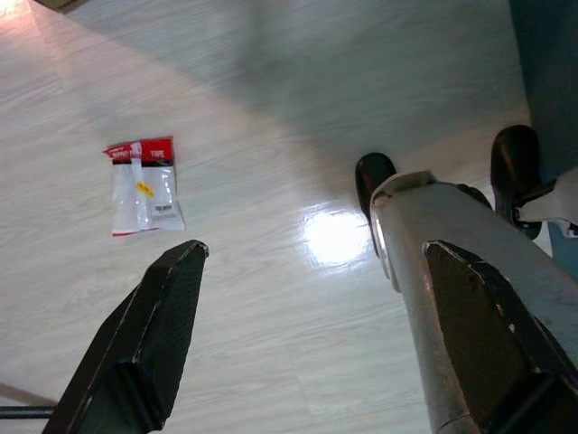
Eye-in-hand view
The small red-and-white plastic packet at (143, 185) lies at roughly 63.8 cm from the camera.
Between point (80, 214) and point (548, 349), the greater distance from the camera belongs to point (80, 214).
The scene depth at the pale wood-look floor at (272, 108) is 60.3 cm.
Point (251, 390) sits 73.4 cm from the camera.
In this image, the depth of point (393, 136) is roughly 59.6 cm.
